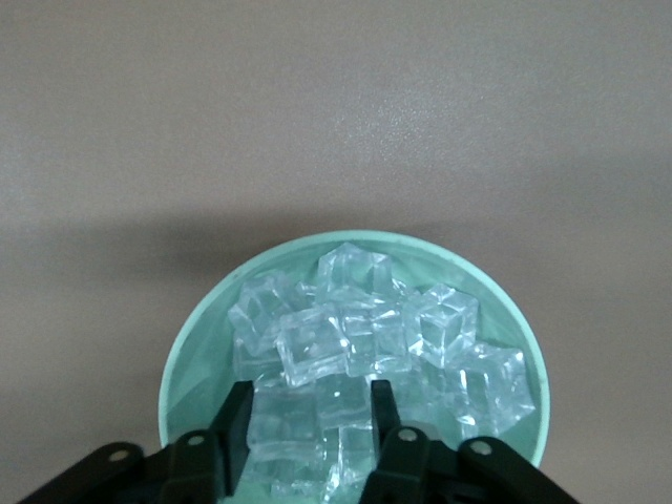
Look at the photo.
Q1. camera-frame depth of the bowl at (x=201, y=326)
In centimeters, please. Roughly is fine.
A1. 14 centimetres

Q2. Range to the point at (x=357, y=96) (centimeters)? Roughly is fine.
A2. 17 centimetres

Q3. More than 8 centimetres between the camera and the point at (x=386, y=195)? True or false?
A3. True

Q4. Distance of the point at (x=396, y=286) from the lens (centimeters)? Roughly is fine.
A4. 16 centimetres

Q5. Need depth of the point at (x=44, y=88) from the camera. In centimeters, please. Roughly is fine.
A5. 17 centimetres

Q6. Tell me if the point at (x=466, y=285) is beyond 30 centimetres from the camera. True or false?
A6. False

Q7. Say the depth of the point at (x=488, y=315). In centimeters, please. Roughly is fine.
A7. 15 centimetres

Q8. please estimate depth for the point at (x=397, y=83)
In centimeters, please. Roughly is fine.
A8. 17 centimetres

